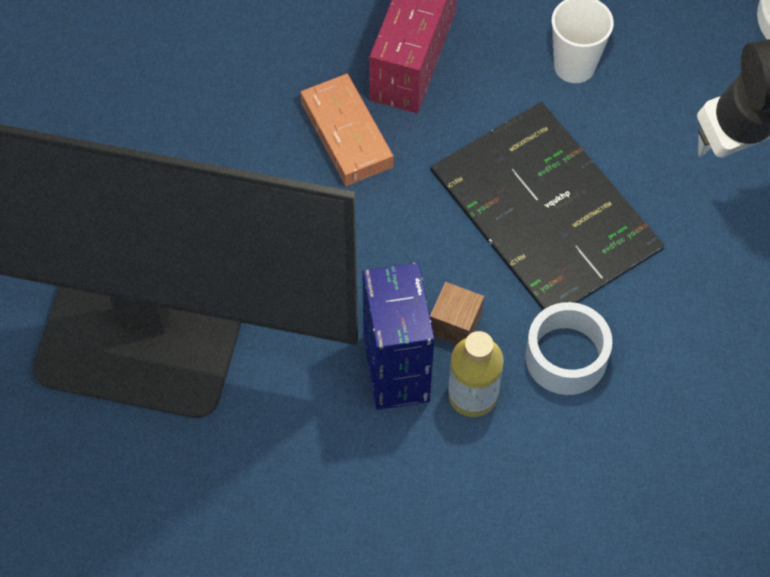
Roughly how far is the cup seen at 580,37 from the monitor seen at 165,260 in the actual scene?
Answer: 0.67 m
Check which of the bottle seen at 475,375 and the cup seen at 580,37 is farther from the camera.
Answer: the cup
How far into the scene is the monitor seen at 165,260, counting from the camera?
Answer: 1.84 m
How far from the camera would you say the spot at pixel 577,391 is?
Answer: 2.00 m
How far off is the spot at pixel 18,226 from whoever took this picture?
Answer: 1.84 m
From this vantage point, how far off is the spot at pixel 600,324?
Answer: 2.00 m
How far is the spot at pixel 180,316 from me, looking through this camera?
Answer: 2.04 m
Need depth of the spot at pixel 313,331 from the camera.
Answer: 1.91 m
